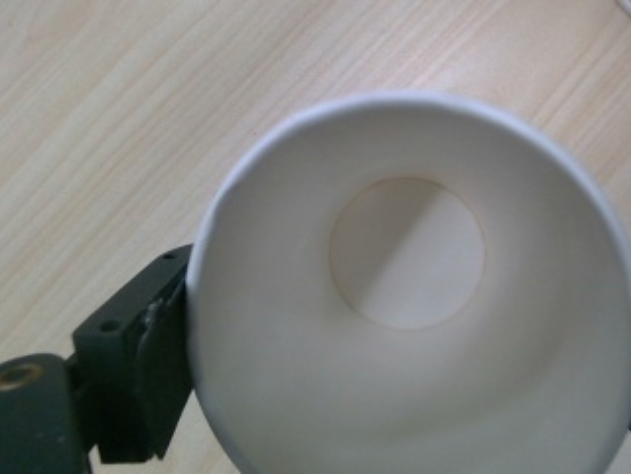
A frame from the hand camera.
> Please report the distance between the lens and the spot at pixel <172, 174>.
a. 7.3 inches
b. 13.5 inches
a
> Estimate the distance that separates the spot at pixel <172, 174> and the spot at pixel <194, 182>.
0.4 inches.
> need distance the spot at pixel <172, 99> to the spot at pixel <361, 267>
a. 4.7 inches
b. 2.0 inches
c. 3.0 inches
a
> how far away is the spot at pixel <194, 182> from the camera in this shot
a. 13.9 inches
b. 7.2 inches
b
